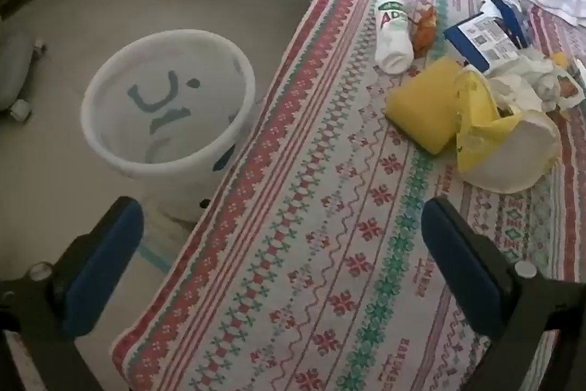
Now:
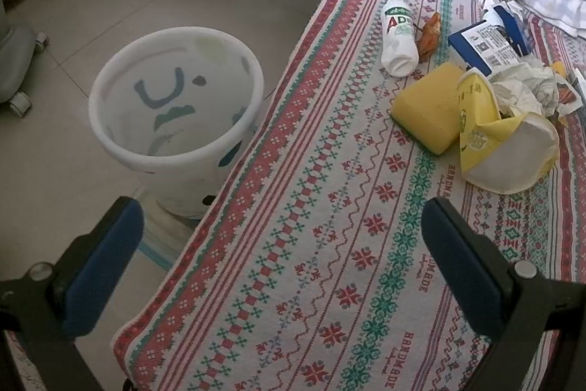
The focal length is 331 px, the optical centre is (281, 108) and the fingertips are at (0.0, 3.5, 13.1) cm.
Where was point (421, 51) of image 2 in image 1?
[416, 46]
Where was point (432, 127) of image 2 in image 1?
[428, 126]
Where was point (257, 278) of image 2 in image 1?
[249, 286]
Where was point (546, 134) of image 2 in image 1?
[546, 132]
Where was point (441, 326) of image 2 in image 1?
[438, 332]
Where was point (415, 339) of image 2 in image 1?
[411, 345]
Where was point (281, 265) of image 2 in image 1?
[273, 273]
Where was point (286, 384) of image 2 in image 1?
out of view
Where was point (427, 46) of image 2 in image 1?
[423, 41]
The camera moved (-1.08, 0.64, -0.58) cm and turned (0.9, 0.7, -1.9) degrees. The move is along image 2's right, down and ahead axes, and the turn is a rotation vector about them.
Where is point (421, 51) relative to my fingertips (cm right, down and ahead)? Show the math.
Match in image 1: (416, 46)
Lens distortion: small
With the camera's turn undone = (416, 46) rotated by (-0.9, -0.7, 1.9) degrees = (413, 56)
Parallax in x = 413 − 421 = -8 px, too small to triangulate
Estimated depth ≈ 31.9 cm
Right of the camera ≈ 14.5 cm
Down from the camera ≈ -5.9 cm
Offset = (right, down, depth) − fingertips = (14.5, -5.9, 31.9) − (0.0, 3.5, 13.1) = (14.5, -9.4, 18.8) cm
Between the fingers? no
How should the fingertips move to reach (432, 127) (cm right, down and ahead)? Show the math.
Match in image 1: (428, 126)
Lens distortion: small
With the camera's turn undone = (428, 126) rotated by (-0.9, -0.7, 1.9) degrees = (423, 136)
Parallax in x = 423 − 432 = -9 px, too small to triangulate
Estimated depth ≈ 24.0 cm
Right of the camera ≈ 11.8 cm
Down from the camera ≈ 1.5 cm
Offset = (right, down, depth) − fingertips = (11.8, 1.5, 24.0) − (0.0, 3.5, 13.1) = (11.8, -2.0, 10.9) cm
Between the fingers? no
